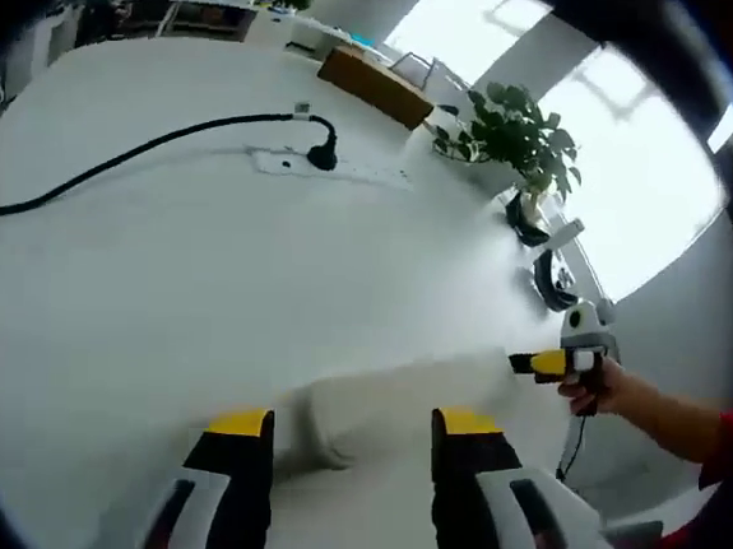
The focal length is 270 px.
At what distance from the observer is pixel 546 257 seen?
59.6cm

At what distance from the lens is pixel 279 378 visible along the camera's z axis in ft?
0.498

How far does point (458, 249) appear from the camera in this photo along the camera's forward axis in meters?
0.389

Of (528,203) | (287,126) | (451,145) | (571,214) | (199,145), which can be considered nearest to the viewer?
(199,145)

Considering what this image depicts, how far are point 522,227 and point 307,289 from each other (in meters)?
0.764

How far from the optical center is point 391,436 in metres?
0.166

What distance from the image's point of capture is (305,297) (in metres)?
0.195

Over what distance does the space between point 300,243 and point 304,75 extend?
512 millimetres

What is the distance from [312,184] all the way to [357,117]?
11.66 inches

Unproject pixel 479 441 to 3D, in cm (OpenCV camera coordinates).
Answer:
(4.0, 5.8, 7.6)

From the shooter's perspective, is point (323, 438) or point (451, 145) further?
point (451, 145)

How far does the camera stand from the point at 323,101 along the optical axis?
434 millimetres

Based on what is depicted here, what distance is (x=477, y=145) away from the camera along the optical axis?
24.74 inches

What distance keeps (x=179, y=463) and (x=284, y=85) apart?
54.4 centimetres

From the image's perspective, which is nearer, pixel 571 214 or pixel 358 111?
pixel 358 111

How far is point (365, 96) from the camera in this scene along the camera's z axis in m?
0.579

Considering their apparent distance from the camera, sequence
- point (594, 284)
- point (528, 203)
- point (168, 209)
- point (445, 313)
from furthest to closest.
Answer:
point (594, 284) > point (528, 203) > point (445, 313) > point (168, 209)

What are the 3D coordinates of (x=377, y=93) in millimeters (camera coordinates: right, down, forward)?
(30, -459, 572)

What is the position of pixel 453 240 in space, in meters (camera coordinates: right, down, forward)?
(0.132, -0.053, 0.394)

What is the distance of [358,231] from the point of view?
0.272 metres

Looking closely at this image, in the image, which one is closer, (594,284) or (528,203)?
(528,203)

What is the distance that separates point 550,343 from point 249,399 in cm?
57.0

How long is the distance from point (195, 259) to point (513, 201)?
2.801 feet
